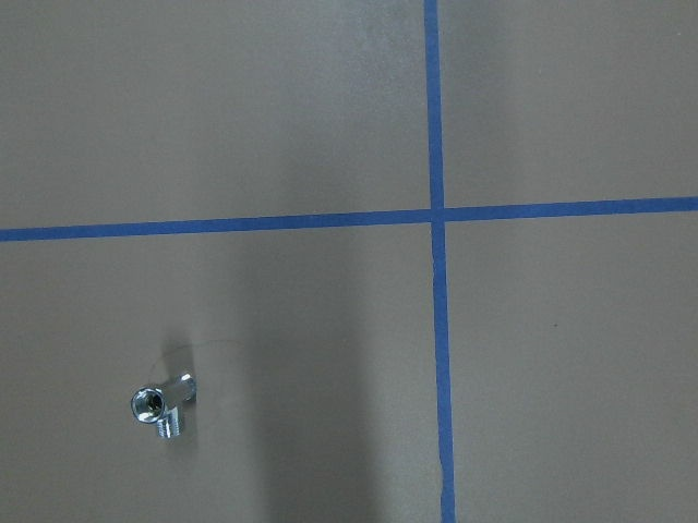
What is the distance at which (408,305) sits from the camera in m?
0.380

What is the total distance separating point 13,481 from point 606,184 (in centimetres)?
52.2

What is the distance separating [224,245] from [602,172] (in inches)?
11.42

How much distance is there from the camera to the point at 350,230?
38.6 cm

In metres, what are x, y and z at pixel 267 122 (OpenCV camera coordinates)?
(-0.064, -0.108, 0.394)

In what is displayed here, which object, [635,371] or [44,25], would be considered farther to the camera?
[44,25]

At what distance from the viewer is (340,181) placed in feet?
1.272

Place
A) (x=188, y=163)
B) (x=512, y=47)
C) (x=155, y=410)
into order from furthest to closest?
1. (x=188, y=163)
2. (x=512, y=47)
3. (x=155, y=410)

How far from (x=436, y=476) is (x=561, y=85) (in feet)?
1.002

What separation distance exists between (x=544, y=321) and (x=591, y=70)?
18.8cm

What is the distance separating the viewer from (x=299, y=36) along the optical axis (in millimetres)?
393

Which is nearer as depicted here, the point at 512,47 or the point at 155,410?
the point at 155,410

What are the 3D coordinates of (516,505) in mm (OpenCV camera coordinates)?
(123, 181, 370)

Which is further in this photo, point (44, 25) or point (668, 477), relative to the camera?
point (44, 25)

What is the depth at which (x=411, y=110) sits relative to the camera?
1.255ft

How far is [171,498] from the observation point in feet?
1.302

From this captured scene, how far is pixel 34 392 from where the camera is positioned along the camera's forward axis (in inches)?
16.16

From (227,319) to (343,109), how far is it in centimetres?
18.7

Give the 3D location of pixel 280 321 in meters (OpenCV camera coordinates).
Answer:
(-0.053, 0.048, 0.391)

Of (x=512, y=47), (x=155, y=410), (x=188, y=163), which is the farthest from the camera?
(x=188, y=163)

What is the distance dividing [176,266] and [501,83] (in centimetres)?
28.7

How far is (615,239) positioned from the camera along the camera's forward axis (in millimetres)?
366

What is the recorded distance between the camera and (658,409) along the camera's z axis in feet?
1.184
